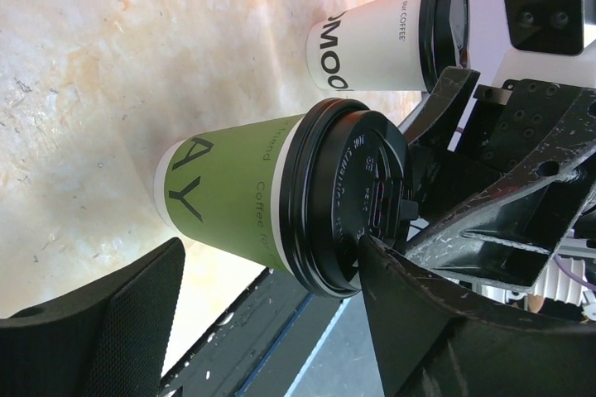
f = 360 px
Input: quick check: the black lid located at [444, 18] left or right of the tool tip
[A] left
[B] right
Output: B
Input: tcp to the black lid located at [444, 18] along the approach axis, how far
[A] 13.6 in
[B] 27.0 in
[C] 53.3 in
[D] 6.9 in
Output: D
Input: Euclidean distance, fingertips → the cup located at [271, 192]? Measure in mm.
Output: 25 mm
